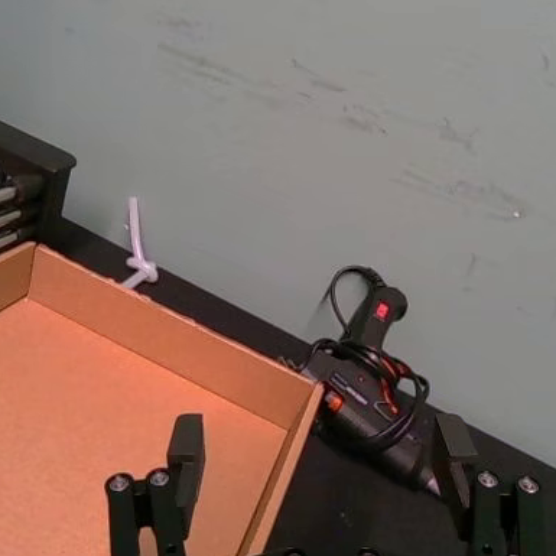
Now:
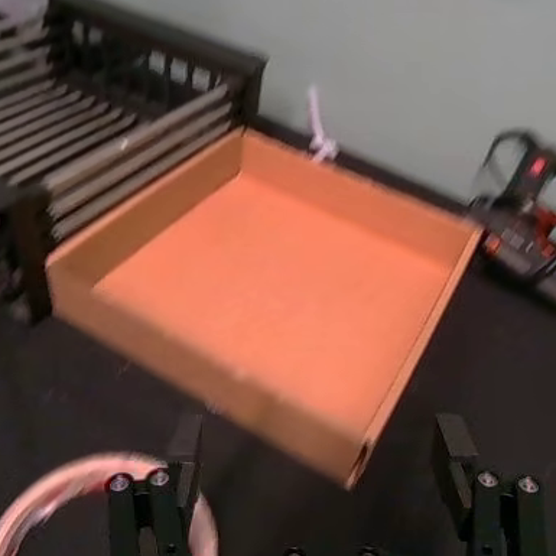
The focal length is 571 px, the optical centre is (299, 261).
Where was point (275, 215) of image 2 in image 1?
[67, 357]
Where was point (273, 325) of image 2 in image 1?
[41, 531]
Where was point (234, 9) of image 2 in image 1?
[45, 99]
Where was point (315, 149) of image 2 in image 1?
[133, 268]
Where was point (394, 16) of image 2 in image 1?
[232, 133]
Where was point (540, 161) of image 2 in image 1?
[383, 305]
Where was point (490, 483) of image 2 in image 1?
on the gripper
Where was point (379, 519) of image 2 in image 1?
out of view
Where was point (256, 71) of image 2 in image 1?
[59, 173]
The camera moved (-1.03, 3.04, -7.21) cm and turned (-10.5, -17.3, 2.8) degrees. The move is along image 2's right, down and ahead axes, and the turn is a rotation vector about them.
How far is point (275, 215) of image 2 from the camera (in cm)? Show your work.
Same point in image 1: (67, 357)
Lens distortion: small
Corrected for the turn = (67, 357) rotated by (10.5, 17.3, -2.8) degrees = (255, 254)
Parallax in y = 254 - 215 = 39 px
Pixels from centre = 254 - 261 = -7 px
Depth = (focal length × move down - pixels from centre × move ahead) / parallax = (571 × 3.04 - (-7) × (-7.21)) / 39 = (1735.84 - 50.47) / 39 = 1685.37 / 39 = 43.2 cm
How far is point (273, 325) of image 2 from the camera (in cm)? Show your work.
Same point in image 1: (41, 531)
Lens distortion: small
Corrected for the turn = (41, 531) rotated by (10.5, 17.3, -2.8) degrees = (247, 403)
Parallax in y = 403 - 325 = 78 px
Pixels from centre = 403 - 261 = 142 px
Depth = (focal length × move down - pixels from centre × move ahead) / parallax = (571 × 3.04 - 142 × (-7.21)) / 78 = (1735.84 - (-1023.82)) / 78 = 2759.66 / 78 = 35.4 cm
